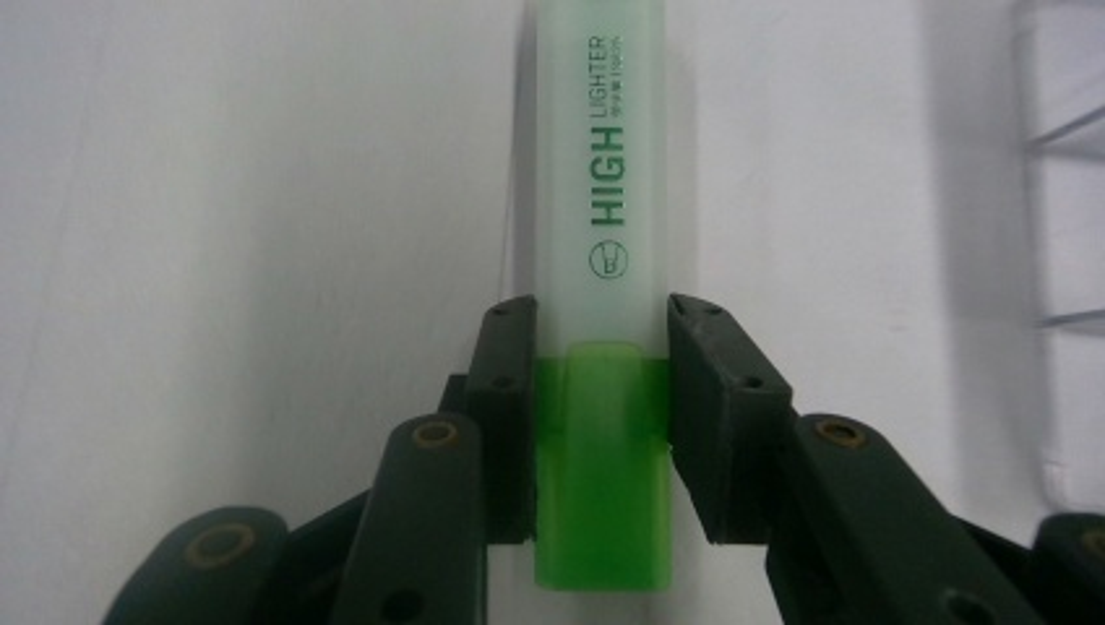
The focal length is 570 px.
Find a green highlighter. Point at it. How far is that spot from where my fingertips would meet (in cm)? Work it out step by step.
Where the fingertips would meet: at (596, 345), depth ≈ 11.2 cm
Green highlighter: at (603, 501), depth ≈ 8.3 cm
Ahead = object depth − fingertip depth = 8.3 − 11.2 = -2.9 cm
Right of the fingertips ≈ -0.1 cm
Down from the fingertips ≈ 2.1 cm
Total distance = √(ahead² + right² + down²) = √((-2.9)² + (-0.1)² + 2.1²) = 3.6 cm
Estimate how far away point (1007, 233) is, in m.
0.129
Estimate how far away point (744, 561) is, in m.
0.114
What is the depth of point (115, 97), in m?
0.123
